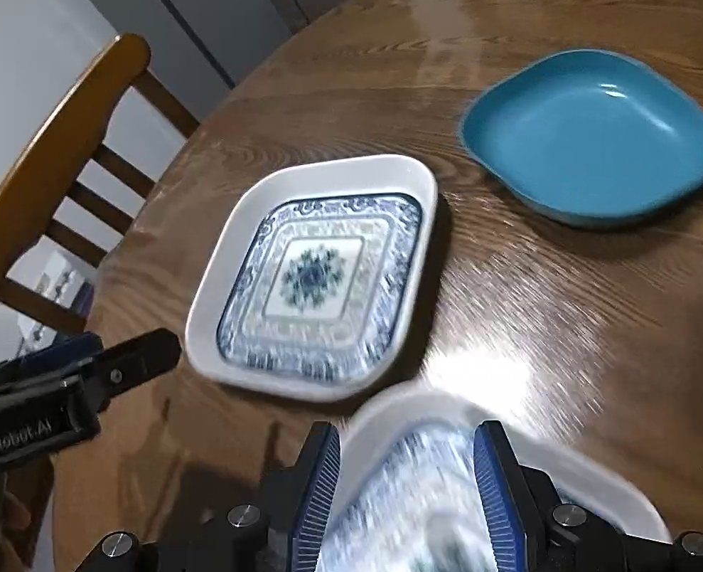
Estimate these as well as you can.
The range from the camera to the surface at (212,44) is 120.2 centimeters.
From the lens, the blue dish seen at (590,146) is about 21.4 centimeters away.
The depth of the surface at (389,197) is 25.4 centimeters.
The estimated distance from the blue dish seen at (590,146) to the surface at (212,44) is 134.4 centimeters.
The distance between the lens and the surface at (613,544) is 5.8 centimeters.
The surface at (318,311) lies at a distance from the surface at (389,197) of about 7.9 centimeters.
